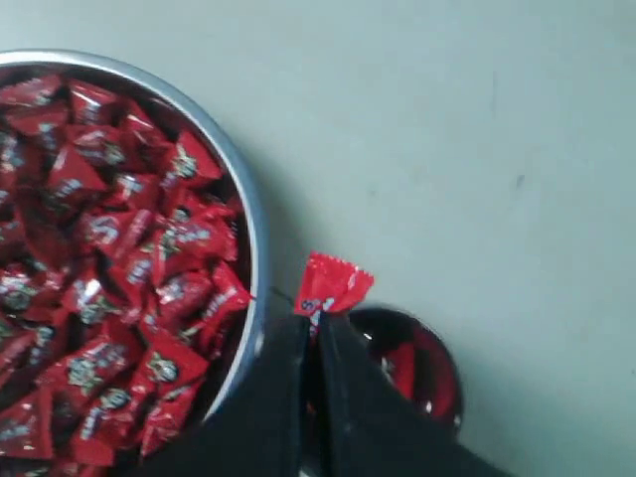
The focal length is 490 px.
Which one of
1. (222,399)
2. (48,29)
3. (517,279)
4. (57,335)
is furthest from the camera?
(48,29)

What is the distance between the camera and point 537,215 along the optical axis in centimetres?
27.0

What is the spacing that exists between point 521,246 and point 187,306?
0.578 ft

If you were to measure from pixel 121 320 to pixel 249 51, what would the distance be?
0.164 meters

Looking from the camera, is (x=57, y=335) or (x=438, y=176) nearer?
(x=57, y=335)

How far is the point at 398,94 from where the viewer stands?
28.3 centimetres

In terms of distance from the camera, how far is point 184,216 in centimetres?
24.3

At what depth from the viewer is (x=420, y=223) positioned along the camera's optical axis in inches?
10.52

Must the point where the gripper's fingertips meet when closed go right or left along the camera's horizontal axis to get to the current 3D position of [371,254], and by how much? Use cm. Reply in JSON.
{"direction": "right", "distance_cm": 3.0}

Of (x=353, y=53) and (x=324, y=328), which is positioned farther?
(x=353, y=53)

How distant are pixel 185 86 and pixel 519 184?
7.71 inches

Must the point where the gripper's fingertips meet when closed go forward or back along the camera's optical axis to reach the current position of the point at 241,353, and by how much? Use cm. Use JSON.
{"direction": "forward", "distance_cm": 9.2}

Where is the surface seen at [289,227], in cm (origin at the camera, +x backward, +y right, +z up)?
(-26.5, -1.5, -0.5)

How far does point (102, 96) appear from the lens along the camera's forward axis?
248mm

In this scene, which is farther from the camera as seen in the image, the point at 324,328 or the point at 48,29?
the point at 48,29

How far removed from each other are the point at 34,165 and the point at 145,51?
9.2 centimetres

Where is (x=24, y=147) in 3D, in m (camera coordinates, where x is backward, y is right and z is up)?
(-0.241, -0.142, 0.034)

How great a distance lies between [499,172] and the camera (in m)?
0.275

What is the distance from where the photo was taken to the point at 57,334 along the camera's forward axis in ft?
0.757

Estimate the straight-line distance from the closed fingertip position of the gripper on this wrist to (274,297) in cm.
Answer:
13.8

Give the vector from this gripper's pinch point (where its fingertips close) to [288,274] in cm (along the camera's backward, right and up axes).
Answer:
(-13.9, -1.4, 0.2)

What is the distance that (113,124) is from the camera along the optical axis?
253mm

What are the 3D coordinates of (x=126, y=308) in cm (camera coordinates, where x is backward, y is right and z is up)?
(-23.6, -9.1, -4.3)

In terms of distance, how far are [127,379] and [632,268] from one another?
0.866ft

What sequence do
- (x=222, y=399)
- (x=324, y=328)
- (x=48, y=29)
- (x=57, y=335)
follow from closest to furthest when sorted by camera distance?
(x=324, y=328) < (x=222, y=399) < (x=57, y=335) < (x=48, y=29)

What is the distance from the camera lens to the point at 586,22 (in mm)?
297

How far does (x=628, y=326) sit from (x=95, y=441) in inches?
10.47
